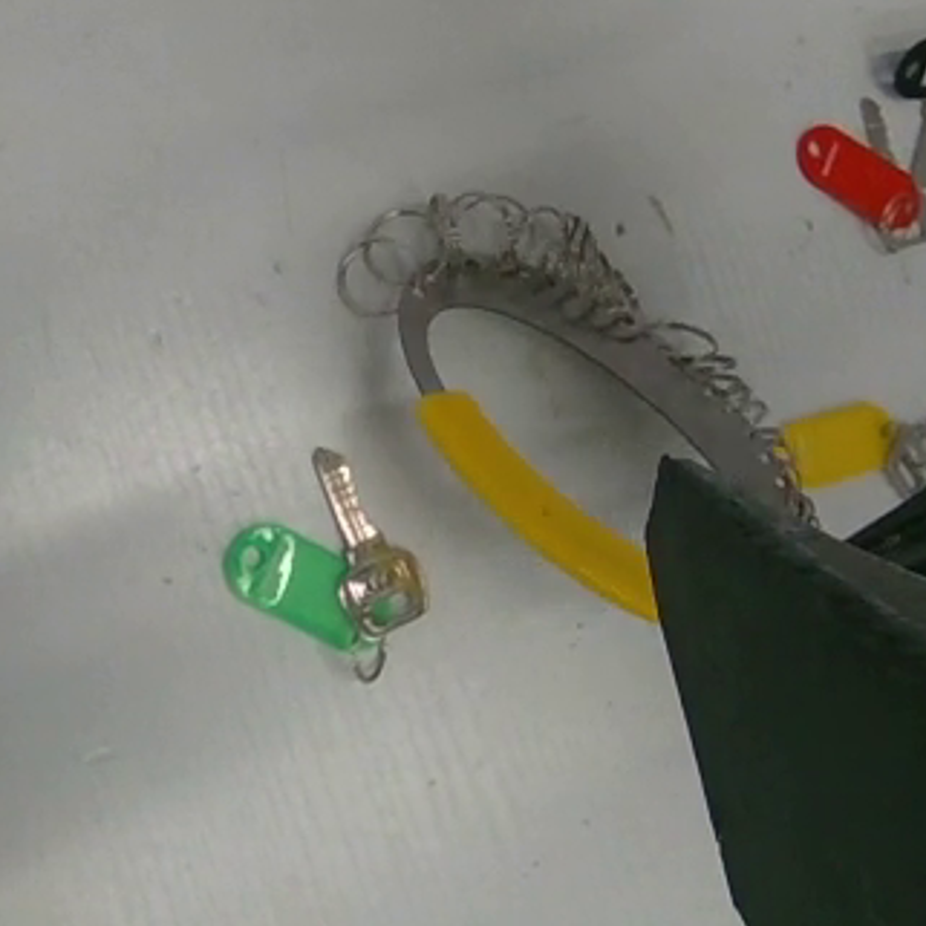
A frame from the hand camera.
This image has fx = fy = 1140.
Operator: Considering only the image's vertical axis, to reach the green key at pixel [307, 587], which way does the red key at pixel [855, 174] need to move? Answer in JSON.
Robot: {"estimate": "down"}
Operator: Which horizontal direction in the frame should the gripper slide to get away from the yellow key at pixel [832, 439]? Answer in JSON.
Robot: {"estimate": "left"}
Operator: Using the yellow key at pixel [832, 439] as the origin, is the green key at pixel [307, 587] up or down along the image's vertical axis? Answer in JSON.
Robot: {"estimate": "down"}
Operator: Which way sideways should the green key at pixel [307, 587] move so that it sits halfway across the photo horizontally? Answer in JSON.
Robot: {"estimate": "right"}
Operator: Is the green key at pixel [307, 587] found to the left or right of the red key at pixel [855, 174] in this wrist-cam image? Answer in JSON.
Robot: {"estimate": "left"}
